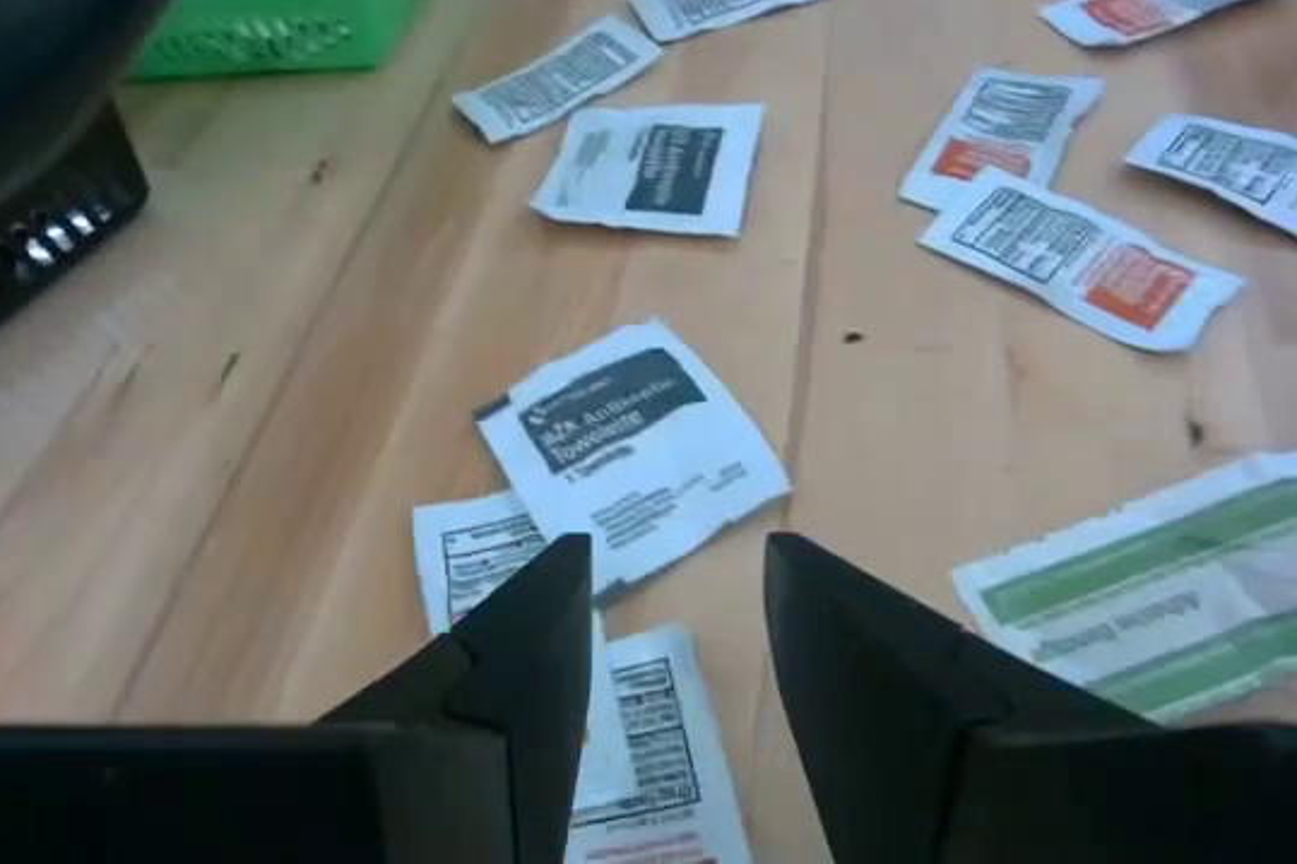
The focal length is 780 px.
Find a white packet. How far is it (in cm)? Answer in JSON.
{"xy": [1016, 229], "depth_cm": 18.5}
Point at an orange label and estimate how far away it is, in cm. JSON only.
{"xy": [1139, 282], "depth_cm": 17.1}
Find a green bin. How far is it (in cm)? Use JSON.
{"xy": [224, 34], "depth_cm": 25.9}
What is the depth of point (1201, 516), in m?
0.14
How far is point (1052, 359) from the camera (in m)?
0.16
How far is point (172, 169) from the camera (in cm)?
24.9
